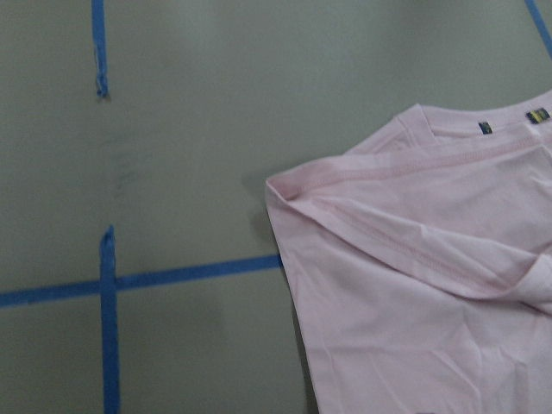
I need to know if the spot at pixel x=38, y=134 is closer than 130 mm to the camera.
Nope
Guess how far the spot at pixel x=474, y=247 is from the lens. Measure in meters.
0.292
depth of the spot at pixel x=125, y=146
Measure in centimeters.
29.8
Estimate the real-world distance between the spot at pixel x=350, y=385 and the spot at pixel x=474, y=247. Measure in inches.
5.3
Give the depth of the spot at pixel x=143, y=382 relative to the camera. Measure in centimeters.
24.9
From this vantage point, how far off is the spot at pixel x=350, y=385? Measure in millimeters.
256
